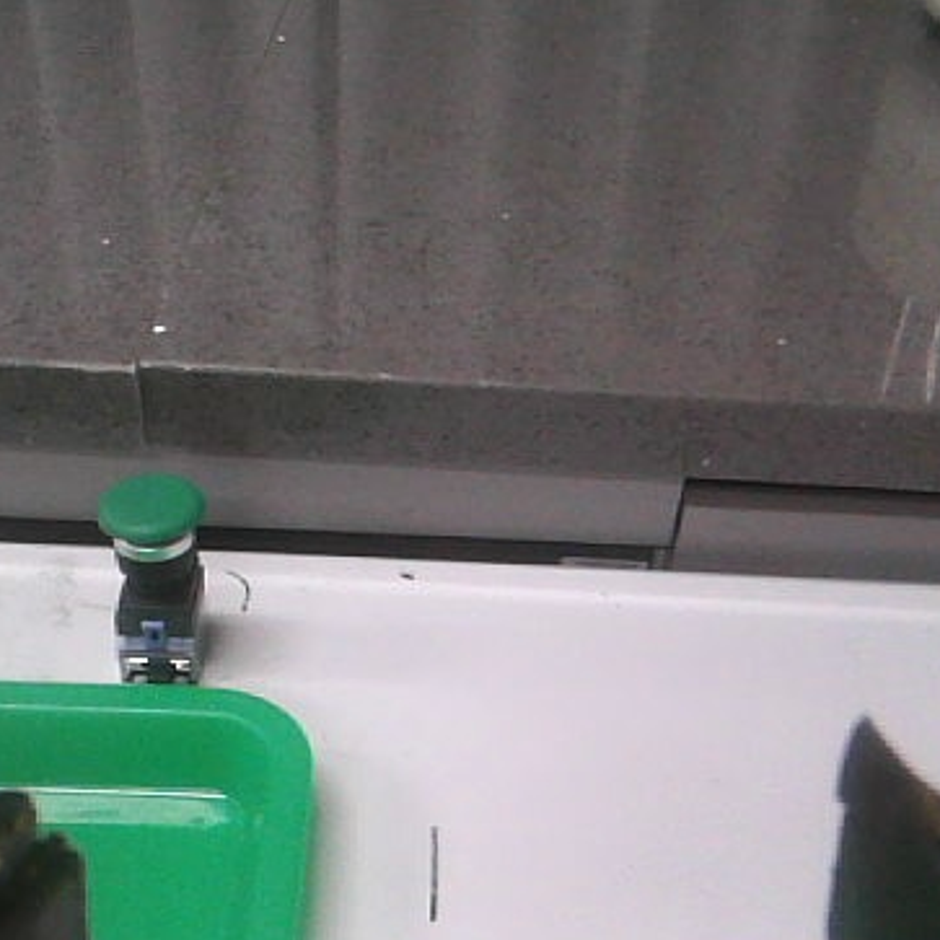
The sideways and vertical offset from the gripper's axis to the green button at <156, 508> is 0.101 m to the left and 0.084 m down.
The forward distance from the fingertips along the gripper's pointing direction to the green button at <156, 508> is 0.331 m.
